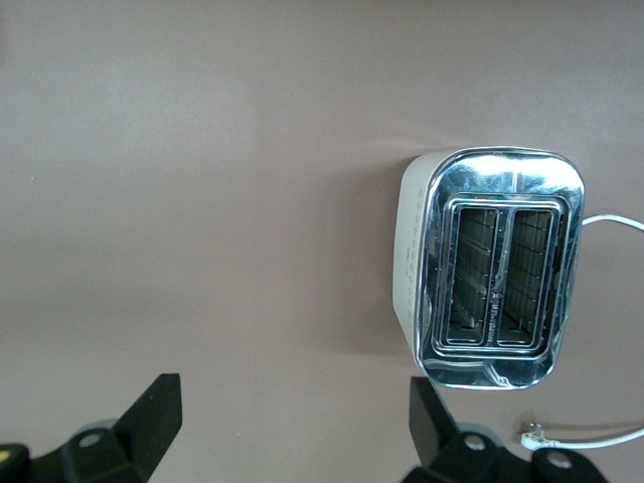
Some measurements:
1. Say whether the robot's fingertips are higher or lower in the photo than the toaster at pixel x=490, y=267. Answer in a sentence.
In the photo, the robot's fingertips appear lower than the toaster at pixel x=490, y=267.
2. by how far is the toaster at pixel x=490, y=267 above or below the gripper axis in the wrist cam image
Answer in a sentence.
In the end effector frame, the vertical misalignment between the approach axis and the toaster at pixel x=490, y=267 is 1.0 cm up.
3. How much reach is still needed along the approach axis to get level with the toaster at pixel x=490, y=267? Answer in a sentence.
Projected onto the approach axis, the distance from the fingertips to the toaster at pixel x=490, y=267 comes to 22.3 cm.
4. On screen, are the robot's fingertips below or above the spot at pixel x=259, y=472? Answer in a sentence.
In the photo, the robot's fingertips are above the spot at pixel x=259, y=472.
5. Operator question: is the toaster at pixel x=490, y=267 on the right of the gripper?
Yes
